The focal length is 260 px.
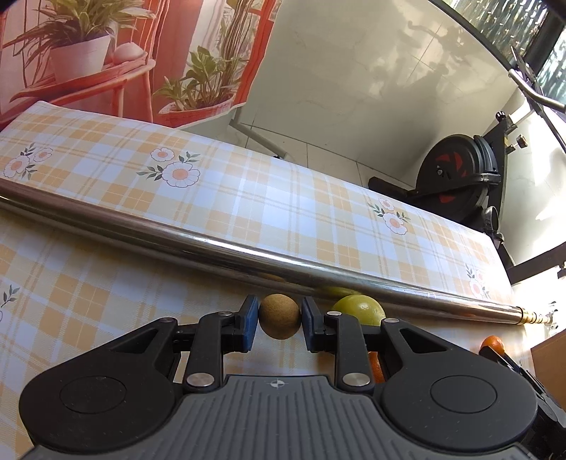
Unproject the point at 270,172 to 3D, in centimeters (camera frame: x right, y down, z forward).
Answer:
(-0.9, -7.8, 30.2)

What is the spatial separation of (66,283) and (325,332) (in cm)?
18.4

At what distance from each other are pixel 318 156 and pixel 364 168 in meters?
0.28

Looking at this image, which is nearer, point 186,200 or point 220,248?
point 220,248

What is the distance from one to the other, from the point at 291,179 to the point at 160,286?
0.637 ft

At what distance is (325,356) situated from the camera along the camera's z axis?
0.19 m

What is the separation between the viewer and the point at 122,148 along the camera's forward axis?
0.816 feet

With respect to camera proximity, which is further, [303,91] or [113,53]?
[303,91]

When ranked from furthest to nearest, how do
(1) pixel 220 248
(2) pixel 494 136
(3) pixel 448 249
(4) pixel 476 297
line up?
(2) pixel 494 136
(3) pixel 448 249
(4) pixel 476 297
(1) pixel 220 248

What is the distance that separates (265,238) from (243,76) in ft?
2.85

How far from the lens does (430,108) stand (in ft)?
3.53

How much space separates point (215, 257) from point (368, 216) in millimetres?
206

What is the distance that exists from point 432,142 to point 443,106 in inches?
8.89

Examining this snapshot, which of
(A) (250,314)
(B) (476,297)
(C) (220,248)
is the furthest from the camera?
(B) (476,297)

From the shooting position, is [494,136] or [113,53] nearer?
[113,53]

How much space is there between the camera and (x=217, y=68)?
709 millimetres

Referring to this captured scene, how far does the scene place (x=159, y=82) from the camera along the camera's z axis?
1.879 ft

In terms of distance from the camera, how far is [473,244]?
38.6cm

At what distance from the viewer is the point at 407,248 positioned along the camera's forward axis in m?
0.30

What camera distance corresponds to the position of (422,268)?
289mm

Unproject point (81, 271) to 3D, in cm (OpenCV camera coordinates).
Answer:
(-14.9, 2.5, 16.0)

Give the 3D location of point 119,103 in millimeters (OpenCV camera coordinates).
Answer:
(-382, -329, 493)

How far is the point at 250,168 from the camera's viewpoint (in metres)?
0.29
